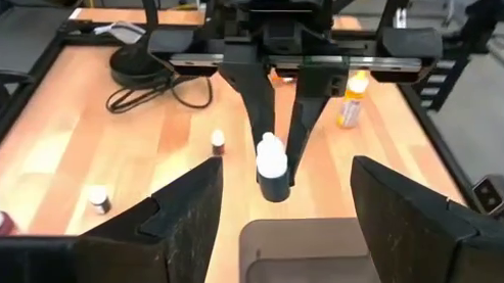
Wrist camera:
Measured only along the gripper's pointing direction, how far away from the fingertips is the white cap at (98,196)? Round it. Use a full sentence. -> Projected onto the approach axis, the distance from the fingertips to the white cap at (98,196) comes to 26 centimeters.
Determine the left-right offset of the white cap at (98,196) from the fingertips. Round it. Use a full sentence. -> Taken left-right from the claw, the white cap at (98,196) is located 22 centimeters to the left.
